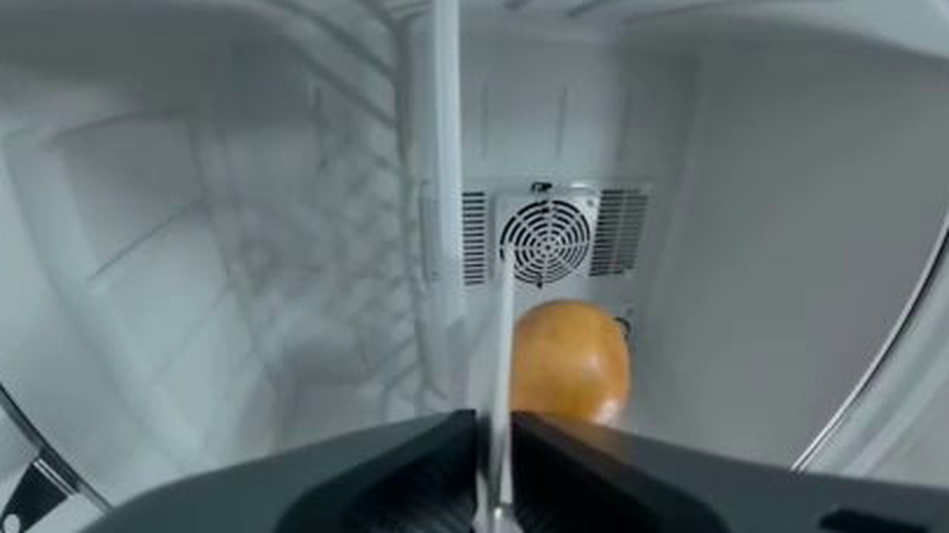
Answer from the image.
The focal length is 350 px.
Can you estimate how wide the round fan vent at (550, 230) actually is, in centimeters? 8.3 centimeters.
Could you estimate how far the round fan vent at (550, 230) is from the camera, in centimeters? 30.4 centimeters.
